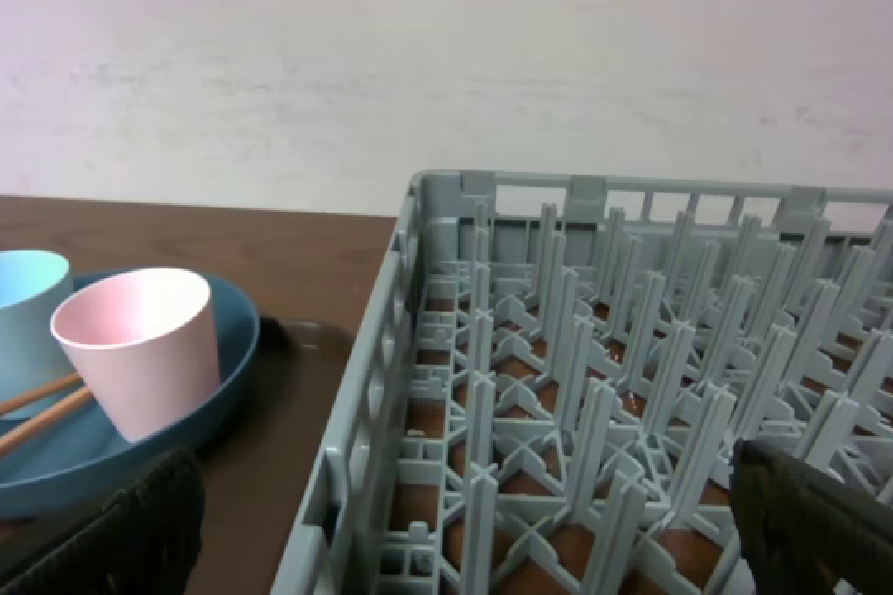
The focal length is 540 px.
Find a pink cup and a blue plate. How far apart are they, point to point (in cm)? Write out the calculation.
Pink cup: at (139, 346), depth: about 25.4 cm
Blue plate: at (179, 432), depth: about 27.8 cm
Offset across the image: about 4.8 cm
Depth offset = 27.8 - 25.4 = 2.4 cm
Distance = sqrt(offset across the image^2 + depth offset^2) = sqrt(4.8^2 + 2.4^2) = 5.4 cm
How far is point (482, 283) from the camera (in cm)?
38.6
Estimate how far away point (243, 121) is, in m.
0.570
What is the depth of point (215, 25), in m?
0.524
